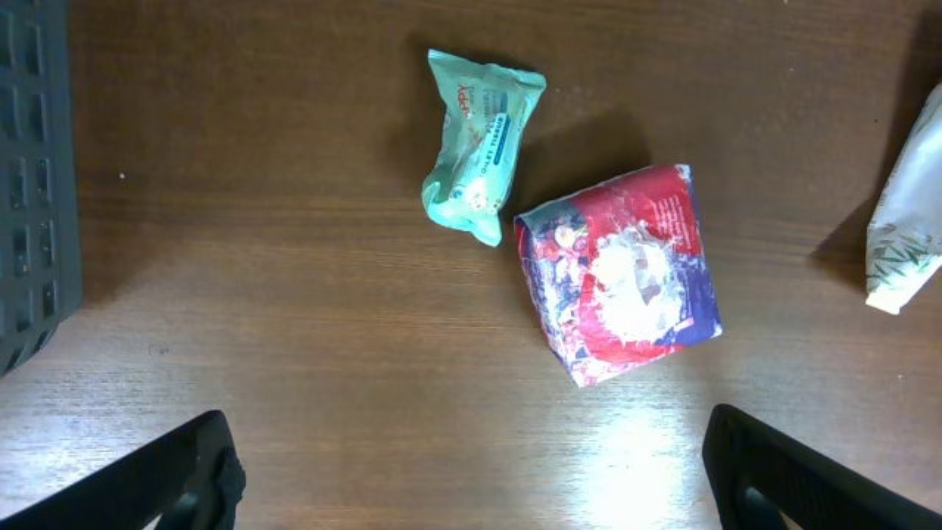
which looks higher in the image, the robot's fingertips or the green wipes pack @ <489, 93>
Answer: the green wipes pack @ <489, 93>
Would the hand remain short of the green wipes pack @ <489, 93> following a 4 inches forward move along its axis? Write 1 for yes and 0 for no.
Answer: 1
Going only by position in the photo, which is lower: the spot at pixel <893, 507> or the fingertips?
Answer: the spot at pixel <893, 507>
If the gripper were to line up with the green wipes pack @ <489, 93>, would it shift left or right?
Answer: right
